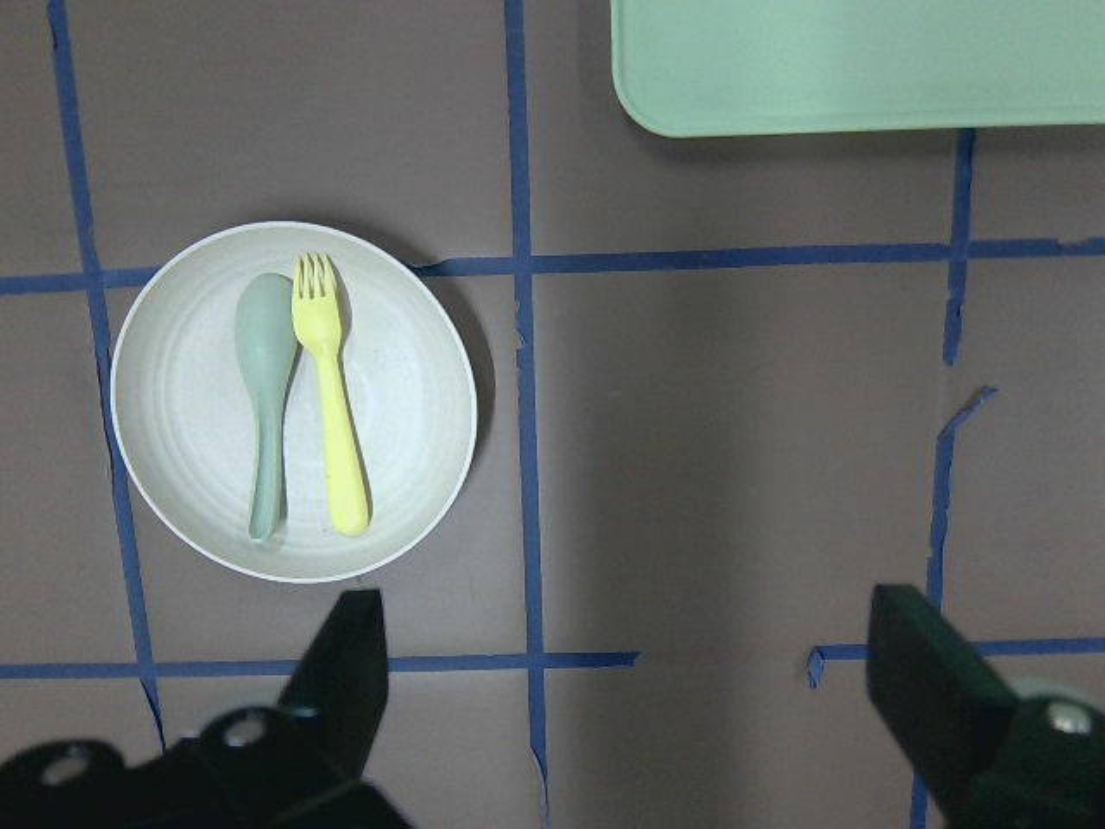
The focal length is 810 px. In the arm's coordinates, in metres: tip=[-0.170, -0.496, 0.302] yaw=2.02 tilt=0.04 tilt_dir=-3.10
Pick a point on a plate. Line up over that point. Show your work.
Plate: pixel (415, 399)
Spot straight below the gripper: (591, 387)
Offset right in the image ≈ -0.100 m
Offset up in the image ≈ -0.005 m
Image right, in the arm's axes = (cos(yaw), sin(yaw)) = (cos(2.02), sin(2.02)) = (-0.434, 0.901)
Image up, in the arm's axes = (-sin(yaw), cos(yaw)) = (-0.901, -0.434)
Move = offset right · image right + offset up · image up = -0.100 · (-0.434, 0.901) + (-0.005) · (-0.901, -0.434) = (0.048, -0.088) m
Target = tip + move = (-0.170, -0.496) + (0.048, -0.088) = (-0.122, -0.584) m
Distance to move = √(0.048² + (-0.088)²) = 0.100 m
Already lined up (within 0.02 m)? 0.100 ≥ 0.02, so no
